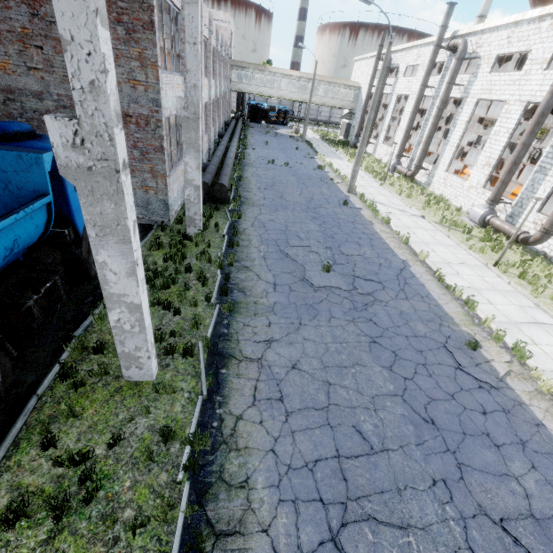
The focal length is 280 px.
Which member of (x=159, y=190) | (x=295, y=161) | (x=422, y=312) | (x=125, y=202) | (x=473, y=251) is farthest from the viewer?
(x=295, y=161)

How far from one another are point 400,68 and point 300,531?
4037 centimetres

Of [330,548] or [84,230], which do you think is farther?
[84,230]

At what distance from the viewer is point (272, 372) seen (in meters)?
6.65

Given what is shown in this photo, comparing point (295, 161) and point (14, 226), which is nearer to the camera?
point (14, 226)

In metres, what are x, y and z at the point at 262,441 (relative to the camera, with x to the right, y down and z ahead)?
(-0.27, 3.10, 5.32)

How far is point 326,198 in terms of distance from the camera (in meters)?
18.7

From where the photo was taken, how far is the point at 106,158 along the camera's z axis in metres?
3.61

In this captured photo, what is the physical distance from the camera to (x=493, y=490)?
16.9 feet

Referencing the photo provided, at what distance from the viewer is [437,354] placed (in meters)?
7.89

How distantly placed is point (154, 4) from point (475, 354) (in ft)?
45.7

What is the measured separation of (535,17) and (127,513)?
2823 cm

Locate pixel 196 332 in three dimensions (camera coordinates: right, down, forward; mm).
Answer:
(-2074, 1450, 7379)

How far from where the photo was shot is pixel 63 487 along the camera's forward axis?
4.36m

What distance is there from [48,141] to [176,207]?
253 inches

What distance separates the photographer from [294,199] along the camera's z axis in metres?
17.7

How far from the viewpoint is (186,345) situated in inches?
262

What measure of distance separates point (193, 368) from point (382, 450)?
4.23m

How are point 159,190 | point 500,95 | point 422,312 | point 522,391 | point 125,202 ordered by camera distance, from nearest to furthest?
point 125,202 → point 522,391 → point 422,312 → point 159,190 → point 500,95

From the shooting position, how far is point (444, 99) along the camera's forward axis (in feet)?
73.4

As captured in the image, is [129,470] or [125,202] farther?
[129,470]

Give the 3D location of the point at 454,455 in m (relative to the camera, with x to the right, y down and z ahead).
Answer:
(3.50, 3.54, 5.57)

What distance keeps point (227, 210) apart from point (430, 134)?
1977 cm
